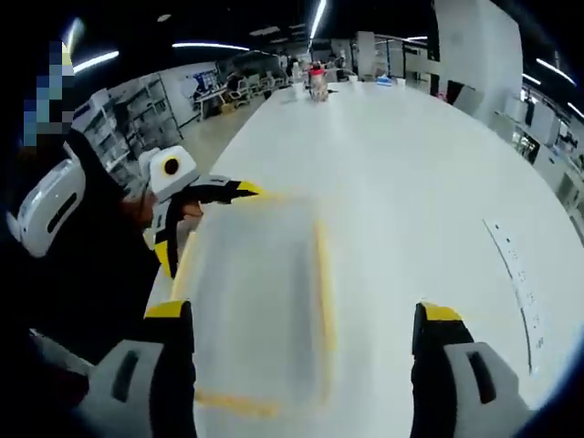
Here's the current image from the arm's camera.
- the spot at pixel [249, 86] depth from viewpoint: 488.3 centimeters
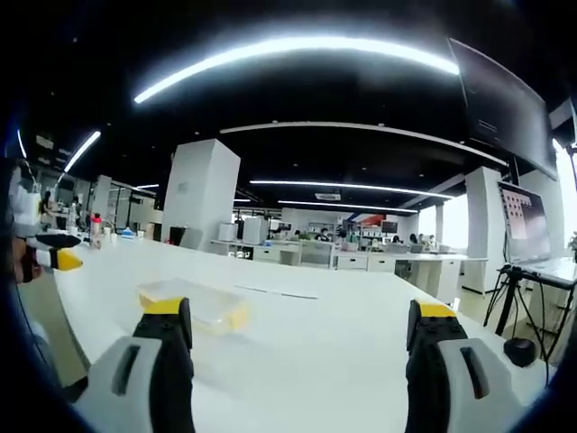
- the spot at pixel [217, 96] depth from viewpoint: 209.9 centimeters
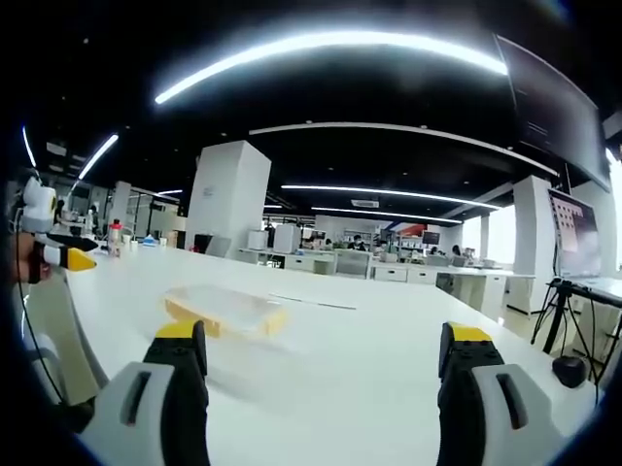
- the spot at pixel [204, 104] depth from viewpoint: 212.4 centimeters
